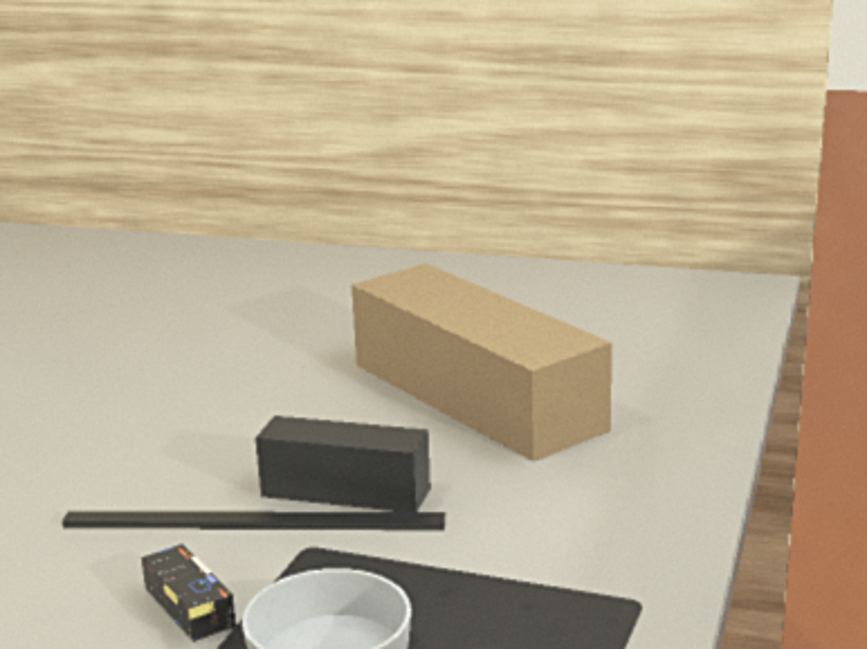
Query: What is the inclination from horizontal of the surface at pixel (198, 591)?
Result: 1°
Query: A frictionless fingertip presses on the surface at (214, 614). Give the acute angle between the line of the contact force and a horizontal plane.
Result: 1°
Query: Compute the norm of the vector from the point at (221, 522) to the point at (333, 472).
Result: 91 mm
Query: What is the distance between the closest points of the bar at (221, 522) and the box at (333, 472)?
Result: 8 mm
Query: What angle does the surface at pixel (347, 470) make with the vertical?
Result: 0°
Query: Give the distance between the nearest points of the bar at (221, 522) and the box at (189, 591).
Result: 66 mm
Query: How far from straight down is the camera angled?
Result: 68°
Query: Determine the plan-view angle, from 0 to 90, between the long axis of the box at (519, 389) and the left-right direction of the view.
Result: 53°
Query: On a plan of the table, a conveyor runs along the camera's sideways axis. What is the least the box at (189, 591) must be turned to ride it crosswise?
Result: 32°
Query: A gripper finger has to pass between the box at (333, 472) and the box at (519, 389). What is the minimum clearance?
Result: 89 mm
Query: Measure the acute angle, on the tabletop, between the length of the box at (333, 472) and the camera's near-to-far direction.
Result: 73°
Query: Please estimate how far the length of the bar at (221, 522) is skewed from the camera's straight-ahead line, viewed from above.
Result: 85°
